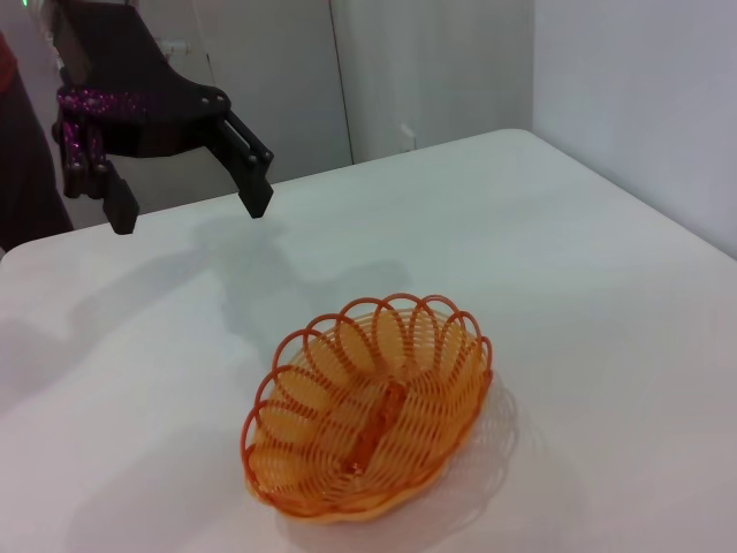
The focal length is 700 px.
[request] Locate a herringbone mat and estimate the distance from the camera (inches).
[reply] not in frame
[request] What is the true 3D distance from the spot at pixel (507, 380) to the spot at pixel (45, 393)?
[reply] 13.1 in
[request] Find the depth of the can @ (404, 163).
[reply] not found
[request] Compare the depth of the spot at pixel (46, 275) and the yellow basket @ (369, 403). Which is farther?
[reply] the spot at pixel (46, 275)
